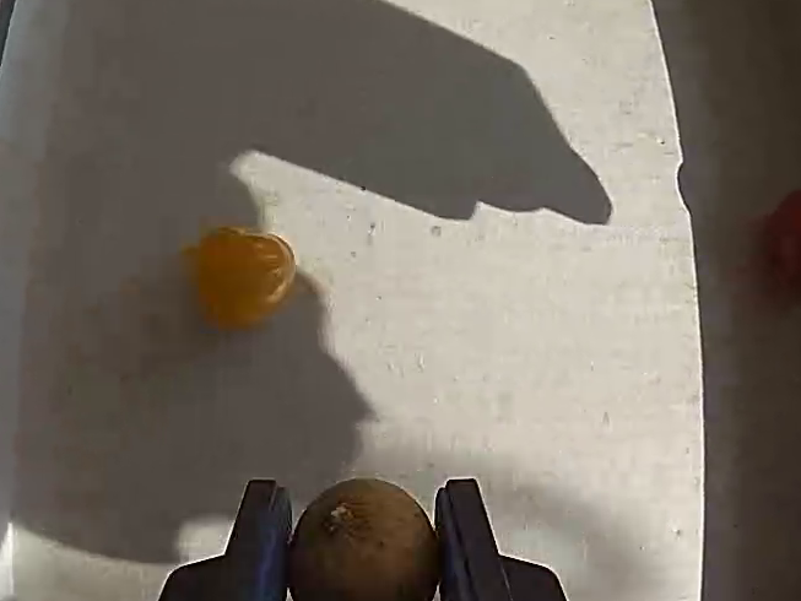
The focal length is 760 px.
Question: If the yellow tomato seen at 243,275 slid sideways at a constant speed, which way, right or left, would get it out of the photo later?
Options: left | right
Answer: right

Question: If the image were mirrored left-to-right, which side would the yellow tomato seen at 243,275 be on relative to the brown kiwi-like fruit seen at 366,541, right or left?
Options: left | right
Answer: right

